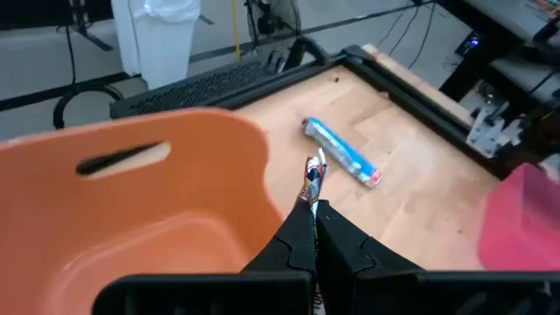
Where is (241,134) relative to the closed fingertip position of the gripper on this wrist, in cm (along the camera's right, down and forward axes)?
(-4.2, -4.0, 11.1)

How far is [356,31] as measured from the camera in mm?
3033

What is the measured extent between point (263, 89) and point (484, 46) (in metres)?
0.716

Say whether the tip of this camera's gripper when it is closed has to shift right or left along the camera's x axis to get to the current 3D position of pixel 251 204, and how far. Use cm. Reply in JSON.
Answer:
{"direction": "left", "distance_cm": 3.7}

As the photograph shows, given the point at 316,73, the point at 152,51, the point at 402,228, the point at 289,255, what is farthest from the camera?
the point at 152,51

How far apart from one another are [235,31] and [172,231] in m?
2.314

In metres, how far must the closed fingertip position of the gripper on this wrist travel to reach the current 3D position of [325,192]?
0.262

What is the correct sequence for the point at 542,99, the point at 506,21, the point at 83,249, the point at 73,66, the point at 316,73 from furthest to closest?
1. the point at 73,66
2. the point at 506,21
3. the point at 542,99
4. the point at 316,73
5. the point at 83,249

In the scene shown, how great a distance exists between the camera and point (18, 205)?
0.552 feet

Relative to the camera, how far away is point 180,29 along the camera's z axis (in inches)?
53.30

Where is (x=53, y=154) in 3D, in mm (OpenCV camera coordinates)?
(-138, -4, 169)

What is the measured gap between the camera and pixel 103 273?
237 mm

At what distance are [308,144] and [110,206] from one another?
0.864 feet

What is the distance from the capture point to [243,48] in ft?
7.255

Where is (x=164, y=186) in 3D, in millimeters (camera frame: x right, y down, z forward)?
(-102, 23, 244)

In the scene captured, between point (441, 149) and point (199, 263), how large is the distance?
0.456m

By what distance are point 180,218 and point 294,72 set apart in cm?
32.9

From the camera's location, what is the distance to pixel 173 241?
265mm

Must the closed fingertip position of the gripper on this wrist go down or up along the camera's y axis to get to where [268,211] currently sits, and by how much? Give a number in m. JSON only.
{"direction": "down", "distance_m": 0.023}

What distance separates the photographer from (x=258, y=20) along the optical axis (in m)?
1.844

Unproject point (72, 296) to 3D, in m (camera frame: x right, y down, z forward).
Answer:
(-0.166, 0.107, 0.221)

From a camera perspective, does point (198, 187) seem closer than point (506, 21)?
Yes

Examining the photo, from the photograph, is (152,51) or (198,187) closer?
(198,187)

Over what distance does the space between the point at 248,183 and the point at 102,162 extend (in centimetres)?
11.1

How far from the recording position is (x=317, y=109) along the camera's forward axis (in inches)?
18.61

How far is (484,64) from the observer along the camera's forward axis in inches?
30.96

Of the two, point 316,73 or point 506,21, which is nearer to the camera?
point 316,73
